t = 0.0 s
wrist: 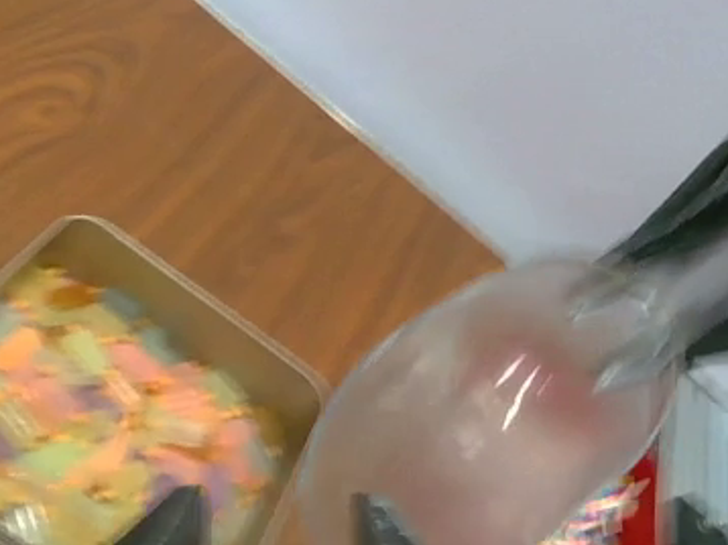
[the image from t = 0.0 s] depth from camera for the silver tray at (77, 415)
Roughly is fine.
426 mm.
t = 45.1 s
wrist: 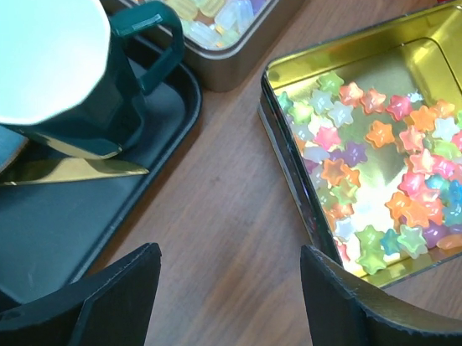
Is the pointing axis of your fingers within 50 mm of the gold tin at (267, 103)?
Yes.
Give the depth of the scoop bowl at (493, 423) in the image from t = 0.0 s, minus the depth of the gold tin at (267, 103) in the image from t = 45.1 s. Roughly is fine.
-43 mm.
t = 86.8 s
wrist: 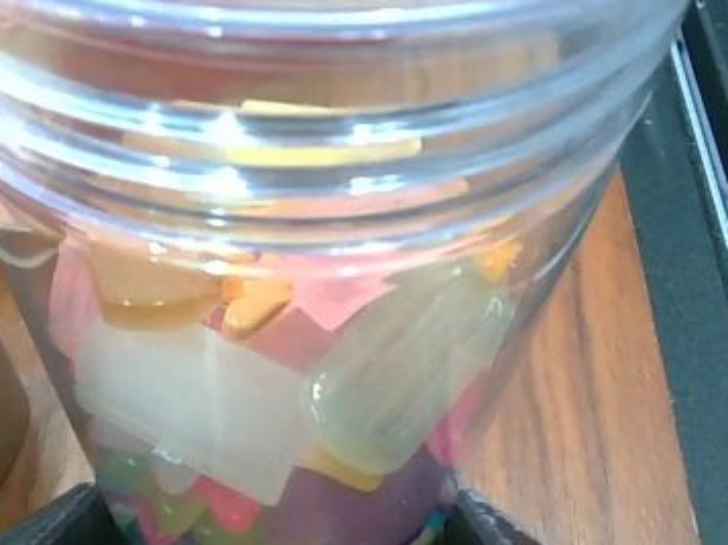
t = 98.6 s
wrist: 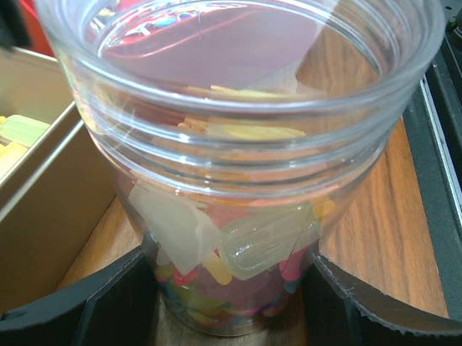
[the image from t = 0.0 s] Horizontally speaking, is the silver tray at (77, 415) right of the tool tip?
No.
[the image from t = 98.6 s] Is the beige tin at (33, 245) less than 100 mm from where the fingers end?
Yes.
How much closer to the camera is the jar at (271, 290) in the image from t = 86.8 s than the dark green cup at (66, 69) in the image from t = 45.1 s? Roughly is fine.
99 mm.
